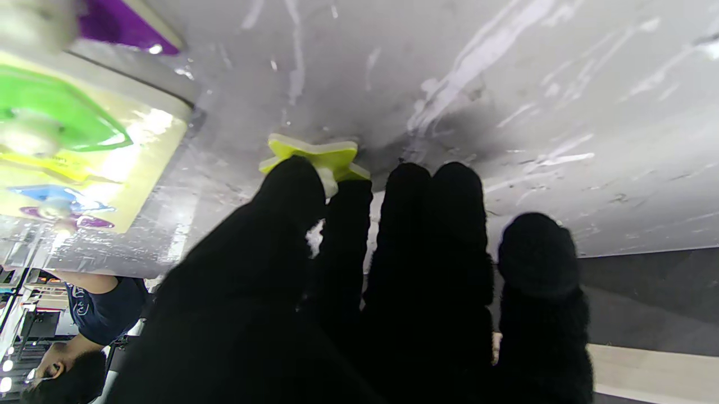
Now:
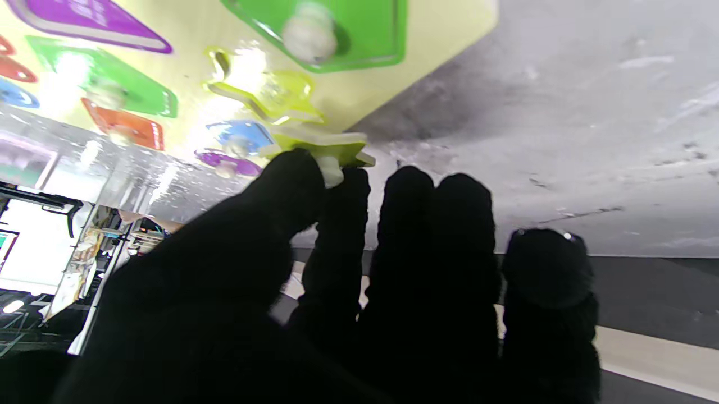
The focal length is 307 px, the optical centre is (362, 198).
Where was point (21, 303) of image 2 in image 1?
out of view
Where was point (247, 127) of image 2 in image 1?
[62, 190]
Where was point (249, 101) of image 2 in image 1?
[44, 170]
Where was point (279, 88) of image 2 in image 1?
[64, 160]
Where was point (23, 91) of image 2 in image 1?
out of view
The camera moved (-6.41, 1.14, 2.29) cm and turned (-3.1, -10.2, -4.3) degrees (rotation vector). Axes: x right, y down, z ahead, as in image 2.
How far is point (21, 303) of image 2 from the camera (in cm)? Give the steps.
Match in image 1: out of view, so can't triangulate
Depth by eye ≈ 231.5 cm
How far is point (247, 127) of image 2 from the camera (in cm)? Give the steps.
Match in image 1: (62, 190)
Lens distortion: small
Without the rotation = (62, 190) rotated by (3.1, 10.2, 4.3) degrees = (155, 158)
Parallax in x = 155 - 247 = -92 px
Pixels from centre = 155 - 362 = -207 px
Depth = (focal length * move right - pixels from centre * move ahead) / parallax = (307 * (-6.41) - (-207) * 2.29) / (-92) = (-1967.87 - (-474.03)) / (-92) = -1493.84 / (-92) = 16.2 cm
